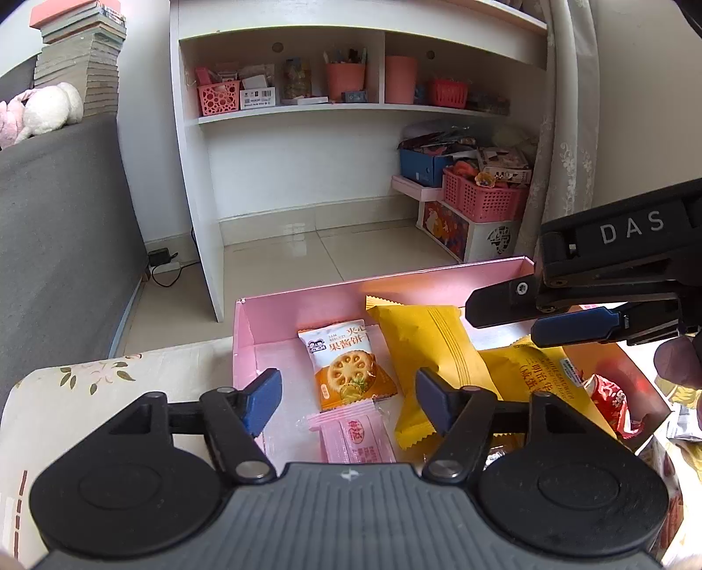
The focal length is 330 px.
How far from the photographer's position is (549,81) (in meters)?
0.535

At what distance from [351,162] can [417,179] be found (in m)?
0.231

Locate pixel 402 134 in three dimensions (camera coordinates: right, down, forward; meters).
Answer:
(0.186, -0.567, 1.023)

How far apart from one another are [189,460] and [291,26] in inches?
25.73

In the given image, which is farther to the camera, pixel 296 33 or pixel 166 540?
pixel 296 33

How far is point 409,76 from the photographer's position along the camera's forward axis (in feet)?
2.475

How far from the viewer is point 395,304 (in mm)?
237

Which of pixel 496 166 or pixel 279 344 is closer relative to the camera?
pixel 279 344

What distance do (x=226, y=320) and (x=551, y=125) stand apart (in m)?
0.930

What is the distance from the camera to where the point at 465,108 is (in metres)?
0.854

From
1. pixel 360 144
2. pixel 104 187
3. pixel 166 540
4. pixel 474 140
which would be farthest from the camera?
pixel 360 144

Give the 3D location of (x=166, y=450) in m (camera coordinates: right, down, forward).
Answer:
(-0.041, 0.035, 0.060)

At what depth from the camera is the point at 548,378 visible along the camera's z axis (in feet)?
0.518

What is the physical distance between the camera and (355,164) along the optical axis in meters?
1.051

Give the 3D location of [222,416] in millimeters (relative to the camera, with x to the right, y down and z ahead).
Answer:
(-36, 33, 84)

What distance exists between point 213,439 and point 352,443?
94mm

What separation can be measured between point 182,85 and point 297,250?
0.641 meters

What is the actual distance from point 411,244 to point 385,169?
28.8 cm

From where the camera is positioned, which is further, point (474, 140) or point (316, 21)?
point (474, 140)

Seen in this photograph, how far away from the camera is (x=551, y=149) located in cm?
62.5

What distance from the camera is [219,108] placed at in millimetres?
670

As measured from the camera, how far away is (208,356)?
0.235 meters

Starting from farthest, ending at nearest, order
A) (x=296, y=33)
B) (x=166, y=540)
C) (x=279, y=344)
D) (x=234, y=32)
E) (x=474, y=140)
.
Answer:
(x=474, y=140)
(x=296, y=33)
(x=234, y=32)
(x=279, y=344)
(x=166, y=540)
